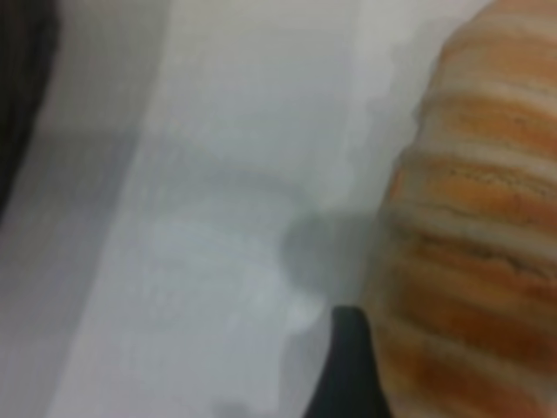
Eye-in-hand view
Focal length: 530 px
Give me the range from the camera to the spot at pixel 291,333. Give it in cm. Somewhere near 17.6 cm.
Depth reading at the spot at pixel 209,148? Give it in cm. 18.6 cm.
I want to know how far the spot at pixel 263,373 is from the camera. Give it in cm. About 17.4 cm from the camera.
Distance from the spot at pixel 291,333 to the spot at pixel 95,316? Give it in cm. roughly 6.5 cm
